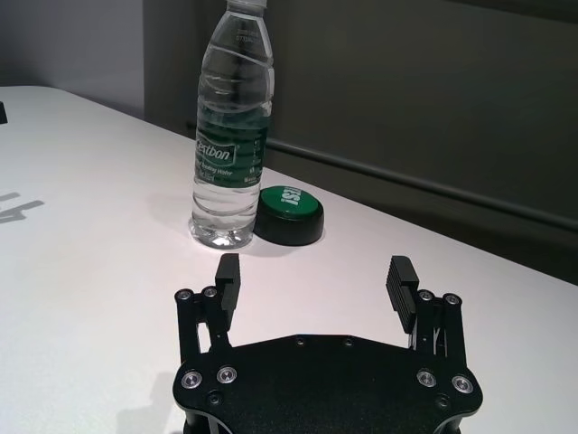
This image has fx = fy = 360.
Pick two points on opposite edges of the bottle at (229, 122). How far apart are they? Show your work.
Actual size ≈ 5.9 cm
Edges: (197, 120), (267, 126)
Apparent size = √((267 − 197)² + (126 − 120)²) = 70 px
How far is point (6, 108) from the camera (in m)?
0.59
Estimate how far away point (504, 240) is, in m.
0.92
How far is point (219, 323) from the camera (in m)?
0.14
